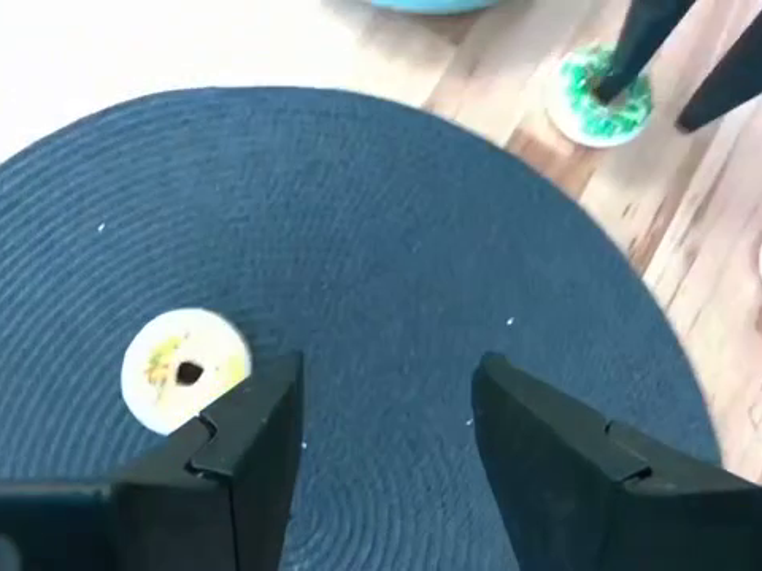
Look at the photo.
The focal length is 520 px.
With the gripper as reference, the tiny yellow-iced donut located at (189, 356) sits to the left.
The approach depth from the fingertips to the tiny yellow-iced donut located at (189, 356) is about 8.8 cm.
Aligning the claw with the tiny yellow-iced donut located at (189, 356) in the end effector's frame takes 7.5 cm to the left and 4.0 cm down.
